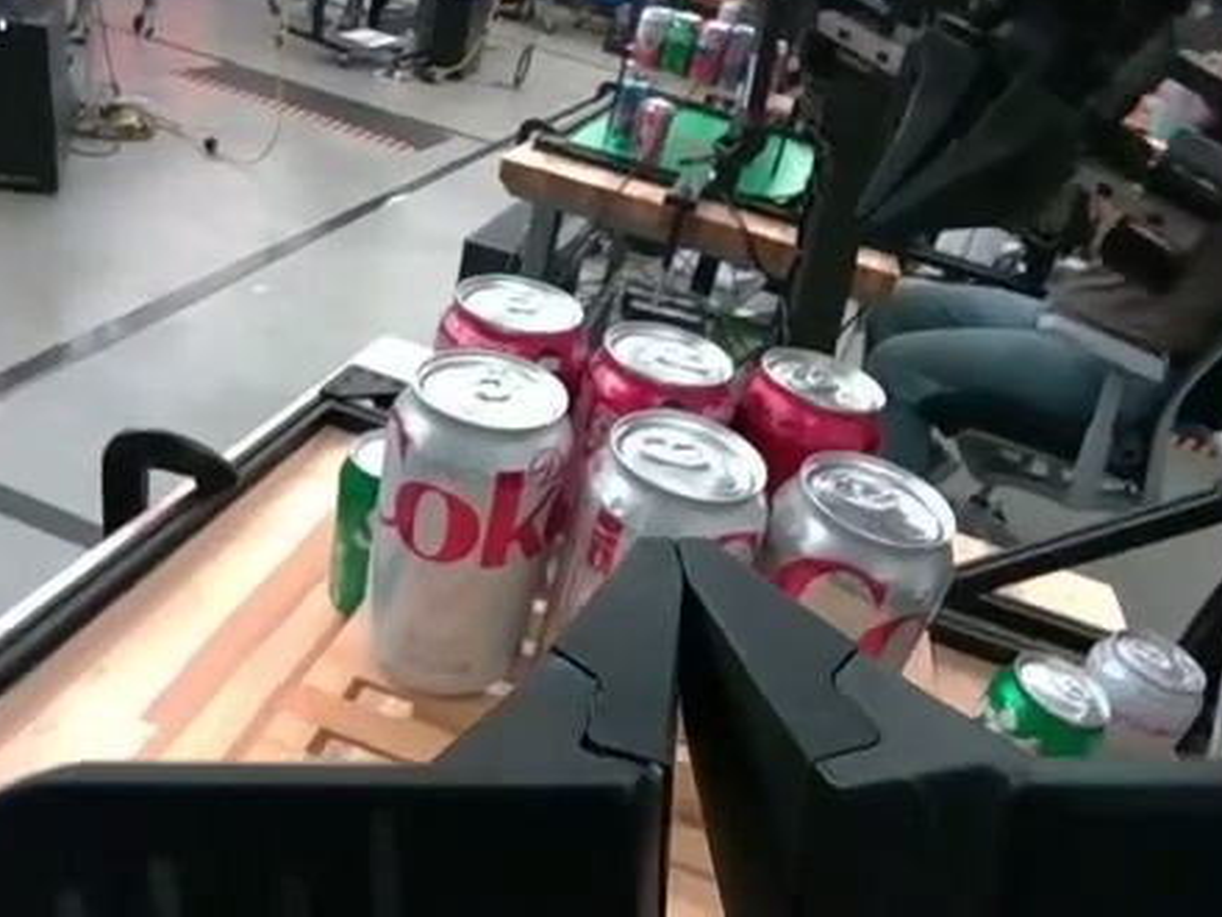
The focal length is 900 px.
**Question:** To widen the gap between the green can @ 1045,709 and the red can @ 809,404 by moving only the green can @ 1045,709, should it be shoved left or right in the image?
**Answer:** right

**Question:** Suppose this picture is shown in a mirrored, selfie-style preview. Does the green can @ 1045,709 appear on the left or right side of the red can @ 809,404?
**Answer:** left

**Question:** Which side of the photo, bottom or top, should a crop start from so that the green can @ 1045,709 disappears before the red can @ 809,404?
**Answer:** bottom

